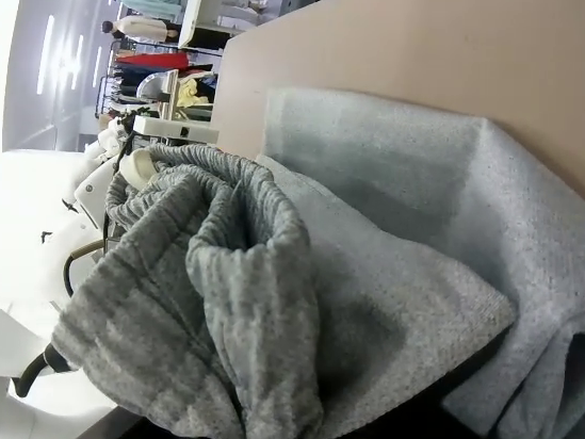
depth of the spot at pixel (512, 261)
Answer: 0.12 meters.
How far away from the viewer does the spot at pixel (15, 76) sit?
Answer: 3.19 meters.
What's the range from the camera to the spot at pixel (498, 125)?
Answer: 0.13 meters.
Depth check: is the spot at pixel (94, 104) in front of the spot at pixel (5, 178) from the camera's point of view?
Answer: No.
